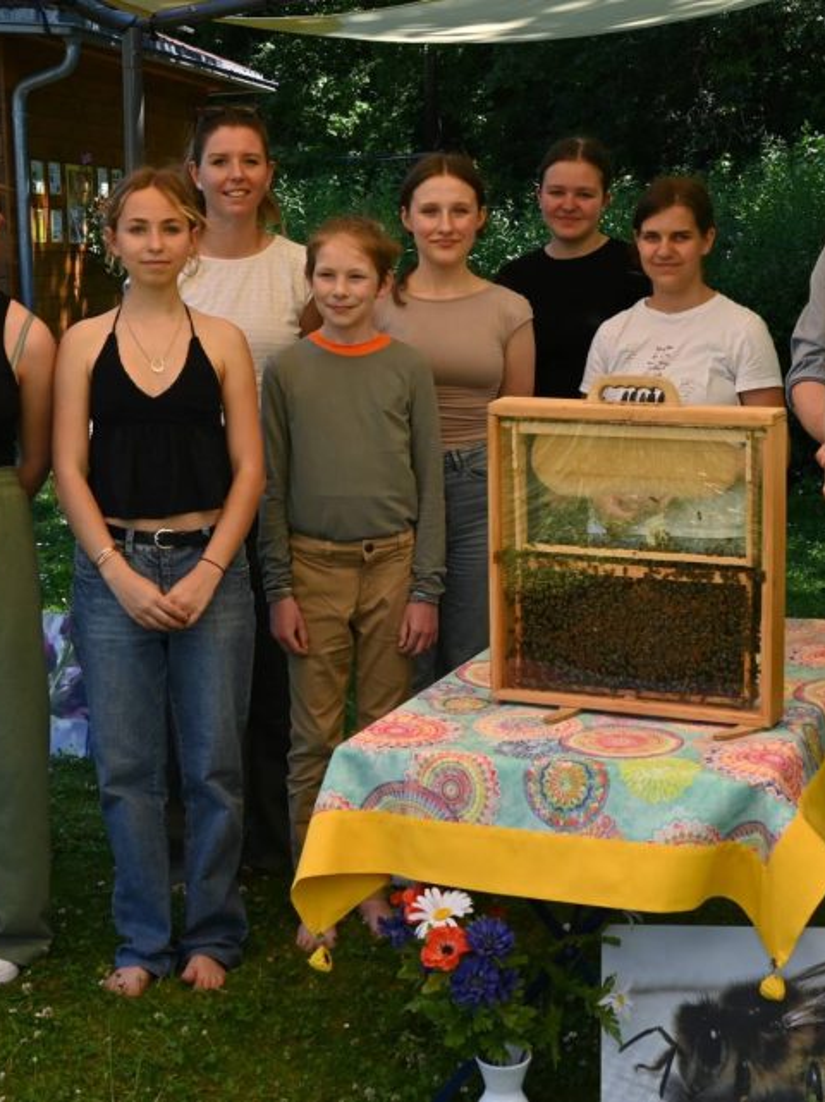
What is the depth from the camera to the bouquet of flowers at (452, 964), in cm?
313.3
